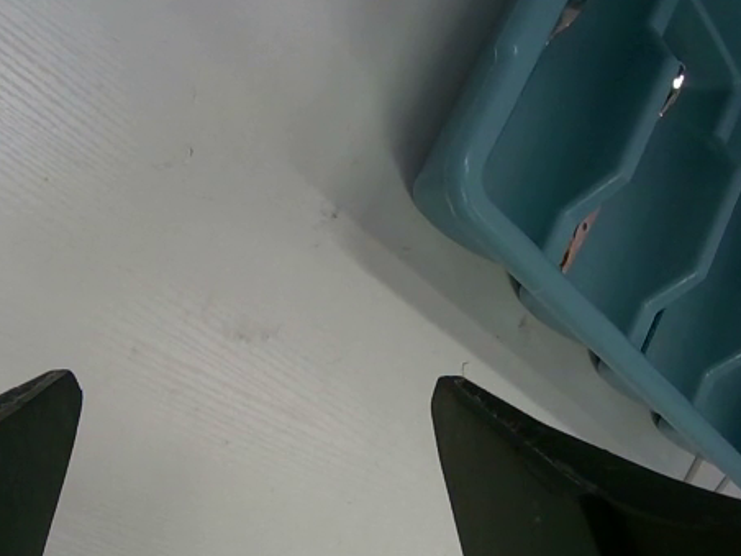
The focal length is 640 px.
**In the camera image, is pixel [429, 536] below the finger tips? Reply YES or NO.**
YES

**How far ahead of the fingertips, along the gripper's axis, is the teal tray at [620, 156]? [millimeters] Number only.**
245

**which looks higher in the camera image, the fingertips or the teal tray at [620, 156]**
the teal tray at [620, 156]

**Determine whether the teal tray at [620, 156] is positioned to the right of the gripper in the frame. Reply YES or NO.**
YES

